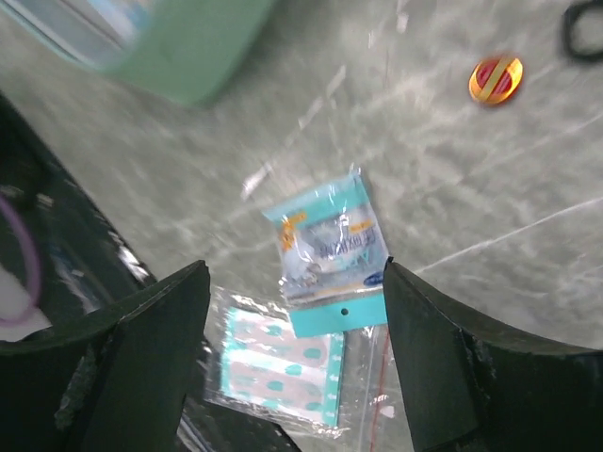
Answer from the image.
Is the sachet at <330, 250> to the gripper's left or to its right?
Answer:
Right
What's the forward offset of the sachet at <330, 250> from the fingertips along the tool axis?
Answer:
54 mm
